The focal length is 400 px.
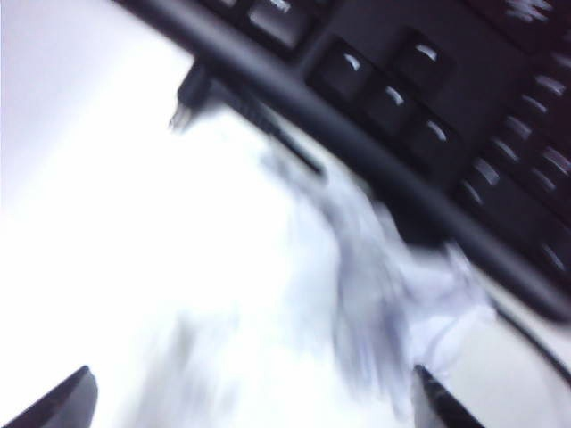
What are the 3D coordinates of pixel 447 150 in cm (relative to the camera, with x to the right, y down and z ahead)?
(5.5, -2.2, 14.3)

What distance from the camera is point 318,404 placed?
0.15m

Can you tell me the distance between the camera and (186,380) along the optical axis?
14.8 centimetres

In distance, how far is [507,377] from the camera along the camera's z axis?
0.16 meters

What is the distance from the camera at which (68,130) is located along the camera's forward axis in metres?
0.15

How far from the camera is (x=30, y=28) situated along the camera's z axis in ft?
0.49

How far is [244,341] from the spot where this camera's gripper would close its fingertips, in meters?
0.06

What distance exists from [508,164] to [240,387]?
12.6cm

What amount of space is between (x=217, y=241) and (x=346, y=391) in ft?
0.25

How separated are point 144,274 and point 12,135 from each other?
0.224 feet

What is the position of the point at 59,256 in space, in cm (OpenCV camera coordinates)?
(-8.2, 1.6, 14.5)

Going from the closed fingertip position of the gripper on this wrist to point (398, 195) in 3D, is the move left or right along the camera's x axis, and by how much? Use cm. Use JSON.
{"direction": "right", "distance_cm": 4.8}

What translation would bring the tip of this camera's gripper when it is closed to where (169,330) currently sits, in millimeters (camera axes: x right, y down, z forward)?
(-35, 6, 52)

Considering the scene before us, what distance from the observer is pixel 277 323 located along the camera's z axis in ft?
0.50

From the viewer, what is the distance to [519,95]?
0.470 feet

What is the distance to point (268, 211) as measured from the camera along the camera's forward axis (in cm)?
15.5

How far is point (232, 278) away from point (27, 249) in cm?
7.3

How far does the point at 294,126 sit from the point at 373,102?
0.03 meters

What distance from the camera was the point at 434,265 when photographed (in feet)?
0.52

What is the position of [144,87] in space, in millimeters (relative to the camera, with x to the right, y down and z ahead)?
(-55, -47, 153)

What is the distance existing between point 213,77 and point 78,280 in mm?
87

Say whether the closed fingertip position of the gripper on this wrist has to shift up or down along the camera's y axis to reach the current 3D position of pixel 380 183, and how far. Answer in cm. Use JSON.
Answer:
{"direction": "up", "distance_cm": 4.8}
